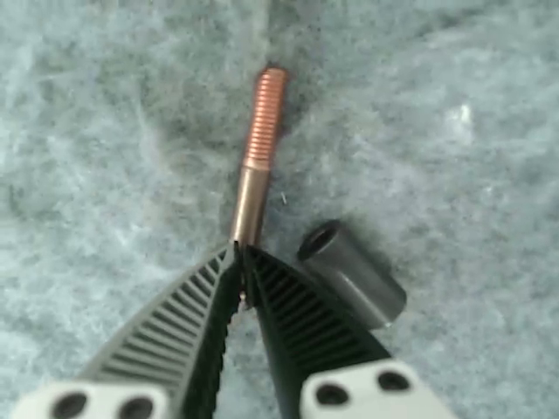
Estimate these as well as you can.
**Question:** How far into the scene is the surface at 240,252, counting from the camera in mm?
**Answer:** 123

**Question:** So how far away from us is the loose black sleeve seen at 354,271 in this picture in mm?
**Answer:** 121

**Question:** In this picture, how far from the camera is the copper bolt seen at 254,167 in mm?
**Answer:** 118

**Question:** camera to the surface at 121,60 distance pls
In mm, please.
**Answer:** 115

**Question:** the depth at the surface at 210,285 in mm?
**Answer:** 105

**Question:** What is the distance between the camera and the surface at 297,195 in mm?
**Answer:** 126

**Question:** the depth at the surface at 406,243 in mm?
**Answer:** 131

